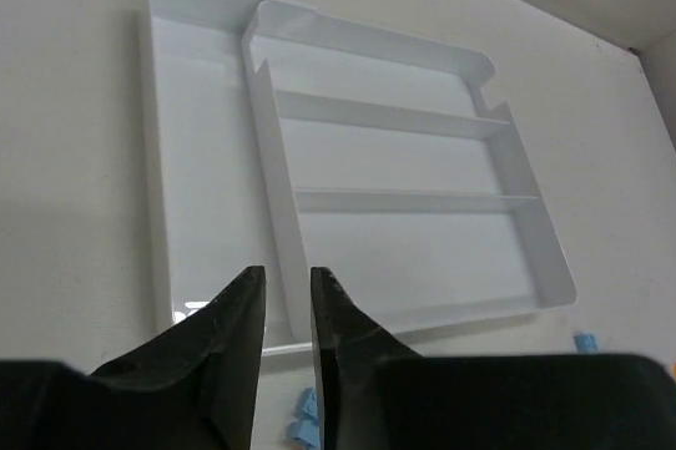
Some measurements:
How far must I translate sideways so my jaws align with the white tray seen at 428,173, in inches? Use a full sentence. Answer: I need to move sideways to line up with the white tray seen at 428,173, and the move is 4.3 in to the right.
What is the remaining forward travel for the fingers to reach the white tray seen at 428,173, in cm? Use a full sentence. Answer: The along-axis distance from the fingertips to the white tray seen at 428,173 works out to 22.8 cm.
